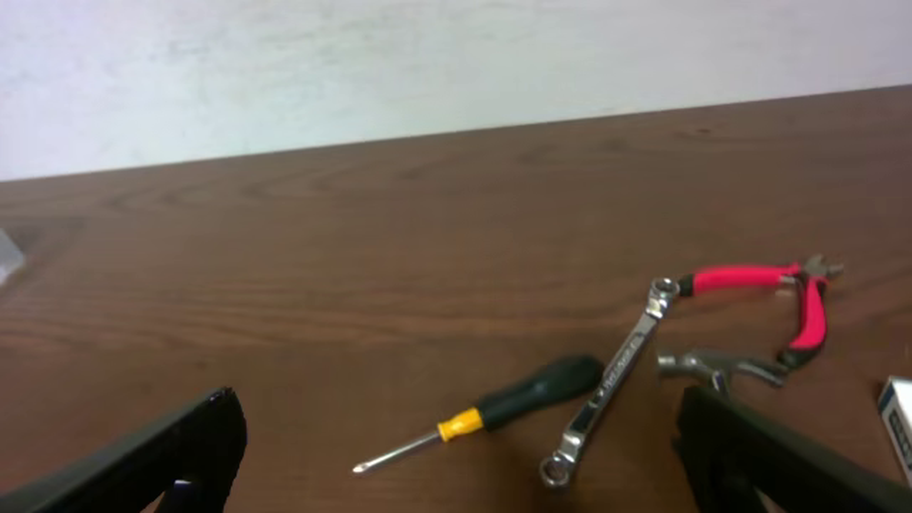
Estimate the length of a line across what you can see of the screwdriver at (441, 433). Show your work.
Actual size ≈ 15.2 cm
Opposite edges: (356, 473), (600, 362)
Size in the image = √((600 − 356)² + (473 − 362)²) = 268 px
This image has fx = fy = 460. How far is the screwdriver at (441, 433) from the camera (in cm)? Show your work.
Distance from the camera = focal length × actual size ÷ size in the image = 460 × 15.2 ÷ 268 = 26.1 cm
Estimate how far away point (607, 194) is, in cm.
42.7
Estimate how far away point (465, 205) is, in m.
0.450
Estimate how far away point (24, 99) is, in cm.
62.2
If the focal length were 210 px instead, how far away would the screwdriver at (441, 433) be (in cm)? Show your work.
Distance from the camera = focal length × actual size ÷ size in the image = 210 × 15.2 ÷ 268 = 11.9 cm
